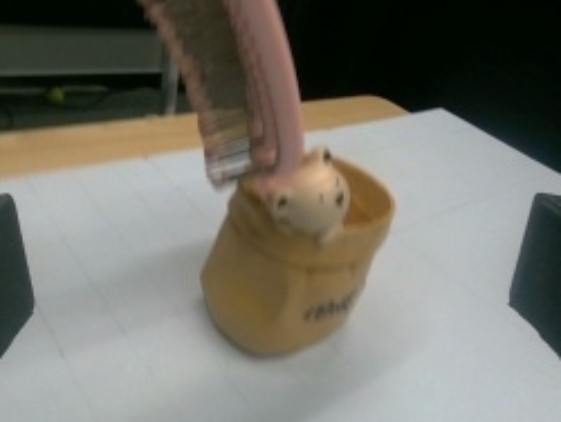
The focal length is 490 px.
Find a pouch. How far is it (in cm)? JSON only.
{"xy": [299, 268], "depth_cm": 20.6}
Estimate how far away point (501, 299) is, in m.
0.32
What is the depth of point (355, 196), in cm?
25.2
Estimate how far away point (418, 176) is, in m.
0.44
